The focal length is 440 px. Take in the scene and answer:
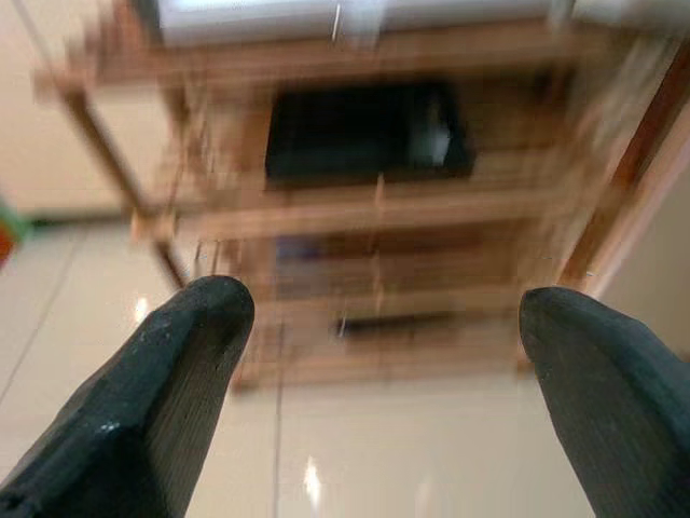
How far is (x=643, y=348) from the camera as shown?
68 millimetres

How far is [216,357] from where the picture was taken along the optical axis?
0.270ft

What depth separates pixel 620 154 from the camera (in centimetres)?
53.2

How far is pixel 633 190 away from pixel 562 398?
549 mm

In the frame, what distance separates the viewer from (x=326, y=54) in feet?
1.31

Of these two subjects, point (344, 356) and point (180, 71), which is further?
point (344, 356)

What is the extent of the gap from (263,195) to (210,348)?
0.52 m

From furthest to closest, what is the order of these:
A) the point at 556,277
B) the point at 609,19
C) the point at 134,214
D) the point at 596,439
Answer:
the point at 556,277 > the point at 134,214 > the point at 609,19 > the point at 596,439

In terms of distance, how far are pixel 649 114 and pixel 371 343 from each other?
0.62 meters

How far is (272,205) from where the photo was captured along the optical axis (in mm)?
576

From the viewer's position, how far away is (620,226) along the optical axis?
1.858 feet

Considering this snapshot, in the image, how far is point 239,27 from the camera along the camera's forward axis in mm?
401

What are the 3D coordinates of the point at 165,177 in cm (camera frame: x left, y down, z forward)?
(25.2, -11.2, 59.8)

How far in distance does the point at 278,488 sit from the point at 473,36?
29.66 inches

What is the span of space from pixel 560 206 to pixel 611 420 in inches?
22.16

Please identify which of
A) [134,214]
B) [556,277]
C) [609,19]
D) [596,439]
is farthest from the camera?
[556,277]

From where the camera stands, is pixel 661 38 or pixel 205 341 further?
pixel 661 38

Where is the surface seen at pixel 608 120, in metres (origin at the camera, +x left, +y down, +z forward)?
(-0.316, -0.170, 0.529)

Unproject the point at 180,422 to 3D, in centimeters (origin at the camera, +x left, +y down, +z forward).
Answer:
(2.6, 2.5, 6.7)

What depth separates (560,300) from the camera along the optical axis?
0.290 feet

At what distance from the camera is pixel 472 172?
1.925 ft

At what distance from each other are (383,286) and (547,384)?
70.4 cm
